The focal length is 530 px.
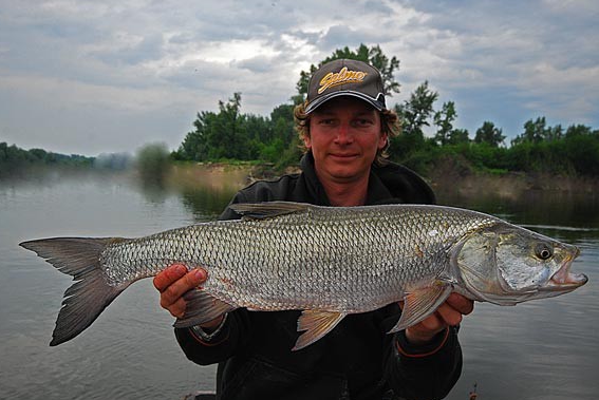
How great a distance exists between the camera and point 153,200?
1238 inches

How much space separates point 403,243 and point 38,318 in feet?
28.6

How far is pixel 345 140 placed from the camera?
3.21m

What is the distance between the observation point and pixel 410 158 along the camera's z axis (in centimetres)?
5272

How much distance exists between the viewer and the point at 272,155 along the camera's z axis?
195ft

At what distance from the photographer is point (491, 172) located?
6199 cm

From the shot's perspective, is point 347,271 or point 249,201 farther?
point 249,201

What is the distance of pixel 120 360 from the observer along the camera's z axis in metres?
7.72

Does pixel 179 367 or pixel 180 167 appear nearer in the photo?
pixel 179 367

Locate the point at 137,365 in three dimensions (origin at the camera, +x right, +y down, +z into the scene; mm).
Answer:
(-2317, 2376, 7553)

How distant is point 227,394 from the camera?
10.5 feet

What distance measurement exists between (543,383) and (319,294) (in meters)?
5.90

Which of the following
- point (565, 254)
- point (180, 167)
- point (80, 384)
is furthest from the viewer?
point (180, 167)

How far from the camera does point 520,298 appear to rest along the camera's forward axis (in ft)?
8.18

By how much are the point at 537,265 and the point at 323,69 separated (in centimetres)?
181

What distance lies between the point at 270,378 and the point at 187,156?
4035 cm

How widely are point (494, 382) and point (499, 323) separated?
2.50 m

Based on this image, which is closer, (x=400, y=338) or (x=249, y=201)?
(x=400, y=338)

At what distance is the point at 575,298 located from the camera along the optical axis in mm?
11239

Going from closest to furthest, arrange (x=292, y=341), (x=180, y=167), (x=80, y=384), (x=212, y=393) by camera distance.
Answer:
(x=292, y=341), (x=212, y=393), (x=80, y=384), (x=180, y=167)

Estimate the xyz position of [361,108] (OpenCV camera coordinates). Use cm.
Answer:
(38, -57, 325)

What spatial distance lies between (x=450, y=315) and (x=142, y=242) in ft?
5.39

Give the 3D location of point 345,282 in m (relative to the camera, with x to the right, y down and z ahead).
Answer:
(0.23, 0.41, 2.66)
